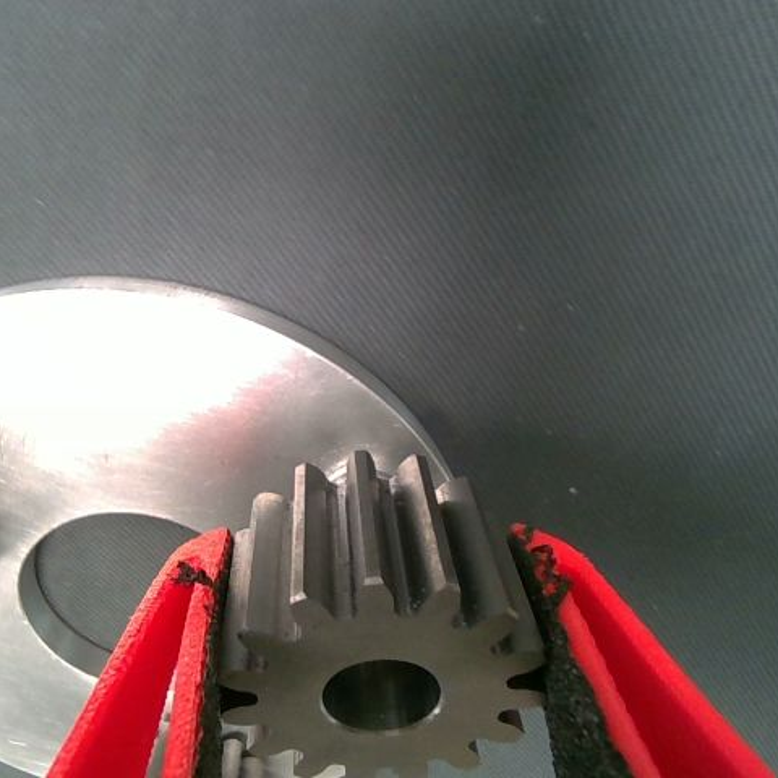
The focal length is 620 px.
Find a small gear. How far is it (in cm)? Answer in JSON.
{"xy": [381, 644], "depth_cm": 7.4}
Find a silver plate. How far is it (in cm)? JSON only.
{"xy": [78, 397], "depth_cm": 10.8}
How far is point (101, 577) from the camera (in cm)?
13.5
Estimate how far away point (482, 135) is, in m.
0.09
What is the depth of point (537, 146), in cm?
9.5
